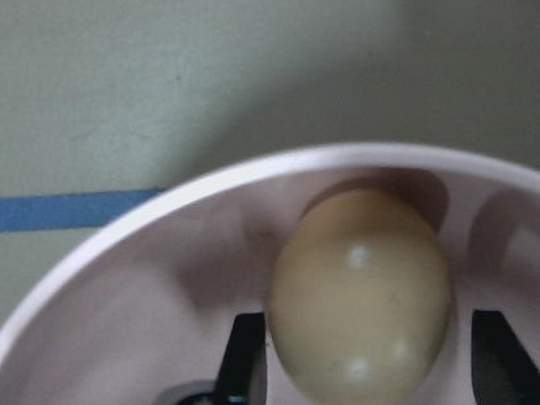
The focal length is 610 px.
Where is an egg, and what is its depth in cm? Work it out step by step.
Pixel: (358, 305)
Opposite edges: (271, 286), (448, 318)
Size in the image = sqrt((448 - 271)^2 + (318 - 286)^2) = 180 px
Actual size: about 4.4 cm
Depth = focal length * actual size / size in the image = 610 * 4.4 / 180 = 14.9 cm
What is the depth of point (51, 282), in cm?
17.1
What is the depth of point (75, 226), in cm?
17.1
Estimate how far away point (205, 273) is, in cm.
16.8
